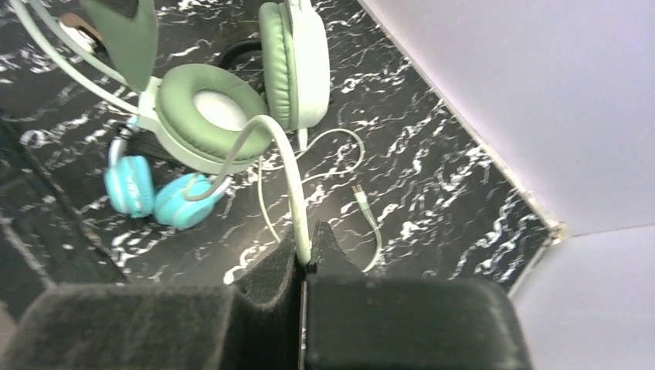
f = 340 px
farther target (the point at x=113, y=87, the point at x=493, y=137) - the point at x=493, y=137
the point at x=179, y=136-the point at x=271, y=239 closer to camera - the point at x=179, y=136
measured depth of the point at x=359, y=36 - 74.3 centimeters
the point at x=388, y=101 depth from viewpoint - 71.6 centimeters
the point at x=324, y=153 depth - 63.4 centimeters
